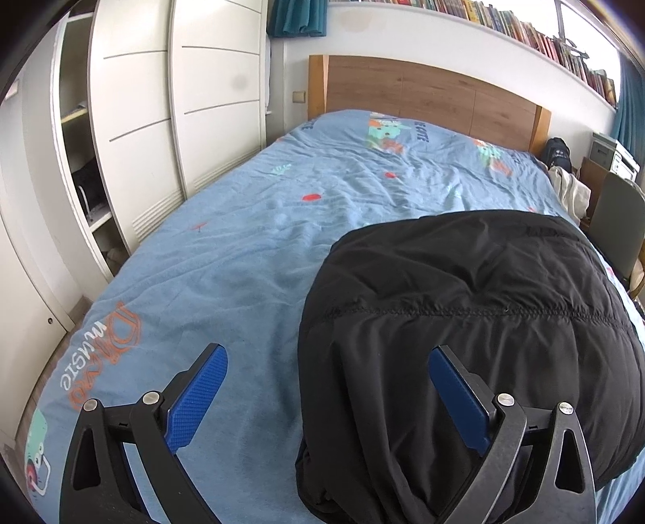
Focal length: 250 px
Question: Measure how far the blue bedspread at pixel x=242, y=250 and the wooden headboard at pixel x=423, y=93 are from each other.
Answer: 55.2 in

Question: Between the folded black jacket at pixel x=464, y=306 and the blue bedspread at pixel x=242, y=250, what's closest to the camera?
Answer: the folded black jacket

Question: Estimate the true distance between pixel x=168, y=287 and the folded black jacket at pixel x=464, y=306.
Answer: 14.9 in

